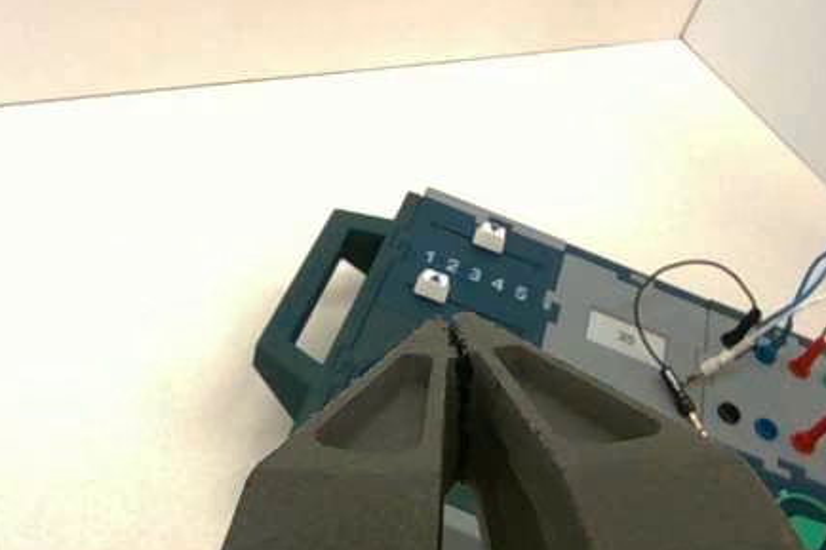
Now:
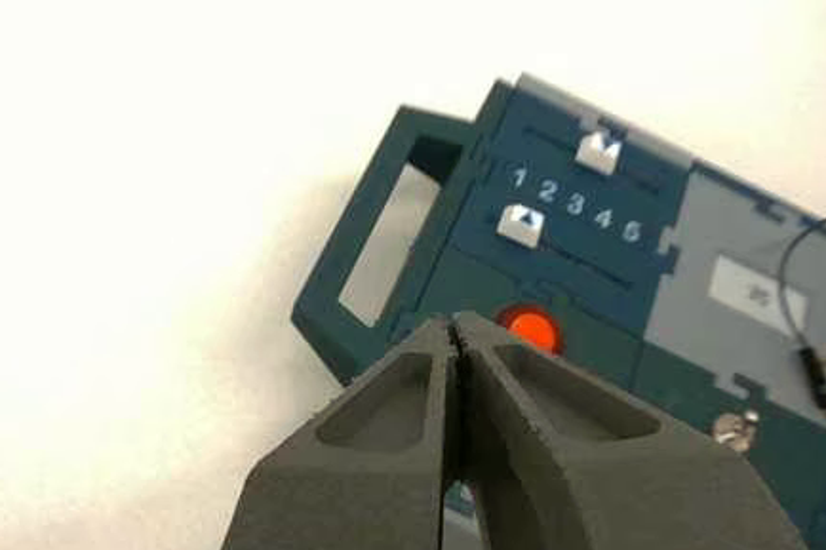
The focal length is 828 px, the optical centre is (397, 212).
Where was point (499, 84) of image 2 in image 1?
[410, 196]
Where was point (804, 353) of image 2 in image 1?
[667, 377]
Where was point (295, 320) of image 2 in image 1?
[256, 362]
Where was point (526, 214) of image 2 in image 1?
[436, 275]
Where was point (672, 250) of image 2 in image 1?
[554, 306]
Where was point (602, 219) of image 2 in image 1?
[496, 285]
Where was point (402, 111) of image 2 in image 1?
[336, 213]
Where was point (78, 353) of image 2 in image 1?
[71, 422]
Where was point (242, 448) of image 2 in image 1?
[212, 494]
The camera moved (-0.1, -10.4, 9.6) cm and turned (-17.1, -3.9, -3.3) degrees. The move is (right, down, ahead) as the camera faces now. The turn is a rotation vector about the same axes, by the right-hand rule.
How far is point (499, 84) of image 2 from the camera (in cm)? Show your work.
Same point in image 1: (410, 196)
Lens distortion: small
Without the rotation = (410, 196) rotated by (17.1, 3.9, 3.3) degrees = (477, -58)
Parallax in y = -58 - 84 = -142 px
Pixels from centre = -58 - 212 = -270 px
Depth = (focal length * move down - pixels from centre * move ahead) / parallax = (828 * (-10.4) - (-270) * 9.6) / (-142) = (-8611.2 - (-2592)) / (-142) = -6019.2 / (-142) = 42.4 cm
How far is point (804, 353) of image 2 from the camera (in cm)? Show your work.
Same point in image 1: (667, 377)
Lens distortion: small
Without the rotation = (667, 377) rotated by (17.1, 3.9, 3.3) degrees = (723, 145)
Parallax in y = 145 - 353 = -208 px
Pixels from centre = 145 - 212 = -67 px
Depth = (focal length * move down - pixels from centre * move ahead) / parallax = (828 * (-10.4) - (-67) * 9.6) / (-208) = (-8611.2 - (-643.2)) / (-208) = -7968 / (-208) = 38.3 cm
